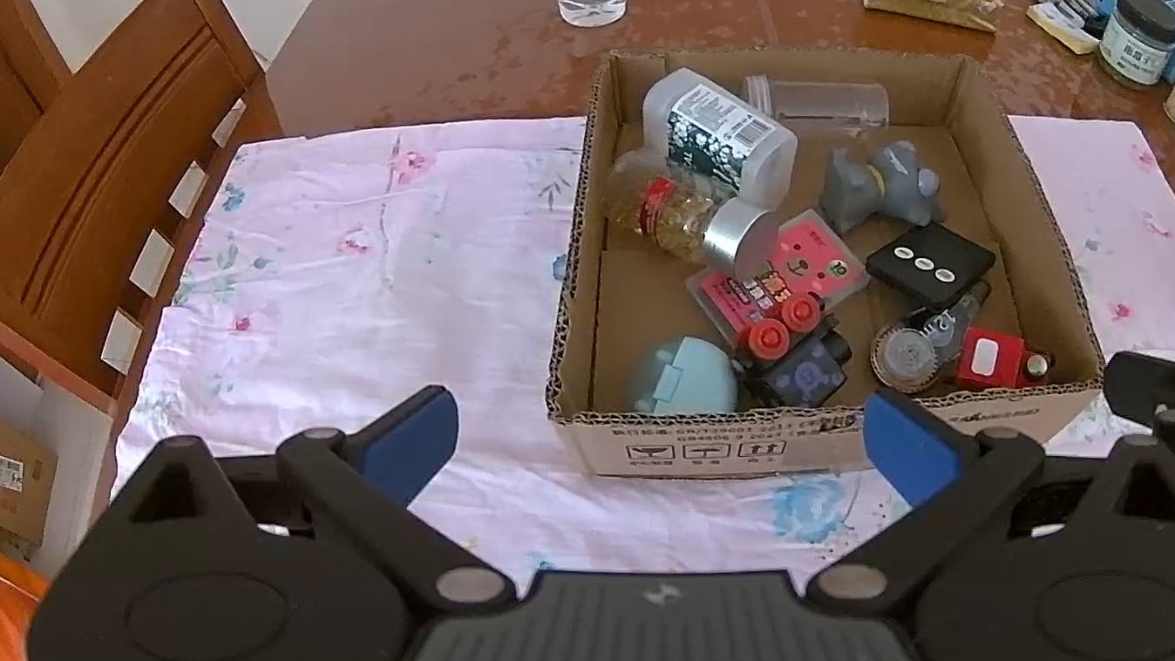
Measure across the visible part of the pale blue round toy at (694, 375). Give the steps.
Actual size: about 4.7 cm
Opposite edges: (635, 375), (736, 375)
Size in pixels = 736 - 635 = 101 px
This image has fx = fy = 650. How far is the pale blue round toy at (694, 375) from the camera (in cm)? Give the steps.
Distance from the camera = focal length * actual size / size in pixels = 650 * 4.7 / 101 = 30.2 cm
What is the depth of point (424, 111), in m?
0.480
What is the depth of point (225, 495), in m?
0.067
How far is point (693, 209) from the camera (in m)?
0.322
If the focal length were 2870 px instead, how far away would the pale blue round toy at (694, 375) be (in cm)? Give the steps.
Distance from the camera = focal length * actual size / size in pixels = 2870 * 4.7 / 101 = 133.6 cm
